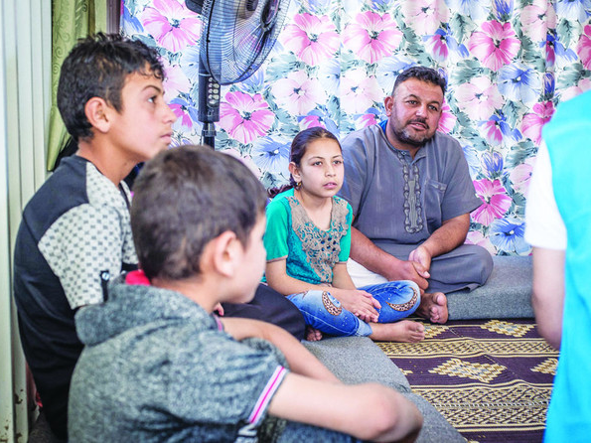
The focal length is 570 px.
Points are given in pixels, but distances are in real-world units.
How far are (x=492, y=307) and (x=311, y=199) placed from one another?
3.65 ft

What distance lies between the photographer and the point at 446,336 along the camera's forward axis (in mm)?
2509

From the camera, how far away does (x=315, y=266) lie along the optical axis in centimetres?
247

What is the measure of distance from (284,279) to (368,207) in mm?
875

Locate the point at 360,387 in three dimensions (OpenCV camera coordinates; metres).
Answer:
(0.10, 0.26, 0.89)

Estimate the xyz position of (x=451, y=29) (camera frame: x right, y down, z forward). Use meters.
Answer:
(0.97, -1.20, 3.54)

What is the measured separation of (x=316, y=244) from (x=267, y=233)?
23cm

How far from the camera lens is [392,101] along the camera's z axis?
10.2ft

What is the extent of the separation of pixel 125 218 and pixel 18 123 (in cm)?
60

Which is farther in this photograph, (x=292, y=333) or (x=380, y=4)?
(x=380, y=4)

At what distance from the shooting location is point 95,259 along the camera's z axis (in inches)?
43.5

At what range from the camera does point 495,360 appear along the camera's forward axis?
222 centimetres

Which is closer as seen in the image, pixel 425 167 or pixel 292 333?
pixel 292 333

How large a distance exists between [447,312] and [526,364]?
0.56 meters

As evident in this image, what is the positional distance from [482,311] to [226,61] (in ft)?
5.68

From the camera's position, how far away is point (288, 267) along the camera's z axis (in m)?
2.46

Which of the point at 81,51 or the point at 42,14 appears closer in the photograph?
the point at 81,51

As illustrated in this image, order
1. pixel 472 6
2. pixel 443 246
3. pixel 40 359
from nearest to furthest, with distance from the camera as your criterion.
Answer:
1. pixel 40 359
2. pixel 443 246
3. pixel 472 6

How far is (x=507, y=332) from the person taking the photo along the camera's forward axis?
2.62m

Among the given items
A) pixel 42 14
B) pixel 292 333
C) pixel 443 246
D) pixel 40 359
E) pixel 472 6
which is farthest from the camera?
pixel 472 6

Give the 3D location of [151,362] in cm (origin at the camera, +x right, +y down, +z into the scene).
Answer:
(-20, 20, 81)

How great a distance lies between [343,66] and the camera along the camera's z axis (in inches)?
132

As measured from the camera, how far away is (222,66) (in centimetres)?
208
